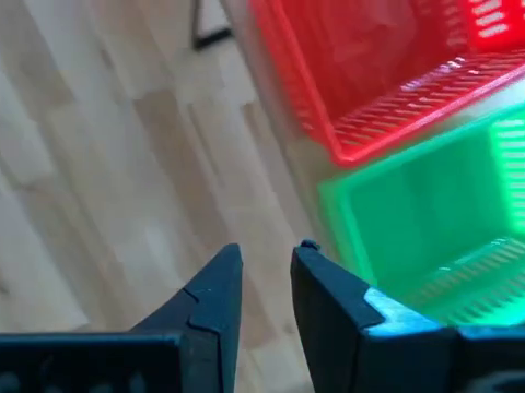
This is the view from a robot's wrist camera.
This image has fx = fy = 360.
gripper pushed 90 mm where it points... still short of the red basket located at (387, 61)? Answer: yes
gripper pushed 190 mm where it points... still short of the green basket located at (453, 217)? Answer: no
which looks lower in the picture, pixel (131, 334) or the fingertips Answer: pixel (131, 334)
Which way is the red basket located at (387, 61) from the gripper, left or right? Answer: right
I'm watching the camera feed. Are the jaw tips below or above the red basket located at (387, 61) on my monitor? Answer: below
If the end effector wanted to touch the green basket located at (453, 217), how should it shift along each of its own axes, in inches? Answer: right: 5.5, down: 1.7, forward: 5.0
